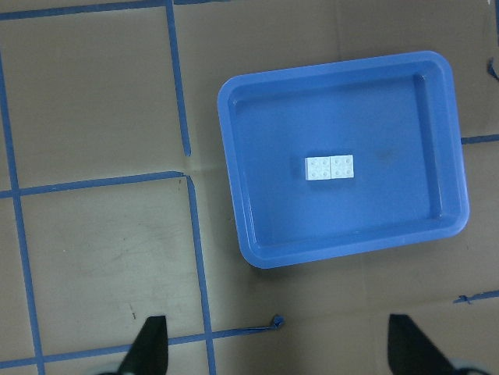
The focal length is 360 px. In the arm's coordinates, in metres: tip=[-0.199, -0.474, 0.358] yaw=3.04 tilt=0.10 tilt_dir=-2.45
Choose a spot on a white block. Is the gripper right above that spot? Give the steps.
White block: pixel (317, 167)
Where the gripper would land: (243, 222)
Gap right in the picture ≈ 0.106 m
Gap up in the picture ≈ 0.075 m
Picture right, in the arm's axes = (cos(yaw), sin(yaw)) = (cos(3.04), sin(3.04)) = (-0.995, 0.101)
Picture up, in the arm's axes = (-sin(yaw), cos(yaw)) = (-0.101, -0.995)
Move = gap right * picture right + gap up * picture up = 0.106 * (-0.995, 0.101) + 0.075 * (-0.101, -0.995) = (-0.113, -0.064) m
New position = tip + move = (-0.199, -0.474) + (-0.113, -0.064) = (-0.312, -0.538) m
Length of the move = sqrt((-0.113)^2 + (-0.064)^2) = 0.130 m
Lined up (within 0.02 m)? 0.130 >= 0.02, so no
